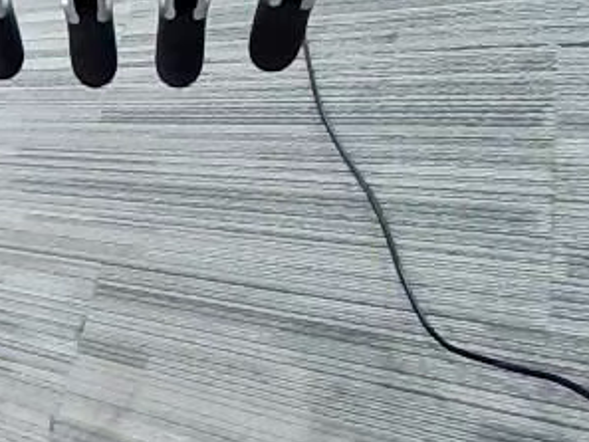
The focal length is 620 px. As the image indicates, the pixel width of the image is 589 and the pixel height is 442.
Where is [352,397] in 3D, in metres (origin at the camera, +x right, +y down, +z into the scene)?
(0.046, 0.150, 0.556)

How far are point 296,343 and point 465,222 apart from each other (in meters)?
0.18

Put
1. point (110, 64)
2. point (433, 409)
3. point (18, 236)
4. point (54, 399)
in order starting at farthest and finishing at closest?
point (18, 236) > point (54, 399) > point (433, 409) > point (110, 64)

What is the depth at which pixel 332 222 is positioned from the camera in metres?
0.62

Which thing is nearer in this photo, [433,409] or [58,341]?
[433,409]

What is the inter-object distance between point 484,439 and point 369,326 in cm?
11.9

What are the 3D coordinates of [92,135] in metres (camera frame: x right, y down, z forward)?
(-0.249, -0.106, 0.734)

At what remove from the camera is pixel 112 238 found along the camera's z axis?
671 mm

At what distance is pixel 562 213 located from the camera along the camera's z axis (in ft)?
1.91

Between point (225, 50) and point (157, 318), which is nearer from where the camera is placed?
point (157, 318)

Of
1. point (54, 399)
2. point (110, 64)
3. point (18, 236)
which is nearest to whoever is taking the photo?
point (110, 64)

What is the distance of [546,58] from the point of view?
0.64m

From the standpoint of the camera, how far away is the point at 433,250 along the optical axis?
591 millimetres

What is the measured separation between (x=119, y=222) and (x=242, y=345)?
0.668ft

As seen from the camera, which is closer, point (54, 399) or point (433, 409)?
point (433, 409)

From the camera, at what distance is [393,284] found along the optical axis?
586 millimetres

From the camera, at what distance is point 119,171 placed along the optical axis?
705 millimetres

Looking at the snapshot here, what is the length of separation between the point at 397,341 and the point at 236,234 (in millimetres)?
185

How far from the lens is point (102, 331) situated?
2.065ft

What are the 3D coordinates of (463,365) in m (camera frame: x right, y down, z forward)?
(0.132, 0.117, 0.548)

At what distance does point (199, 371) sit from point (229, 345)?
0.123 ft

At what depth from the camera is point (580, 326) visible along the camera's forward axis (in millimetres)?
544

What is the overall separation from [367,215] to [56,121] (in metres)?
0.41
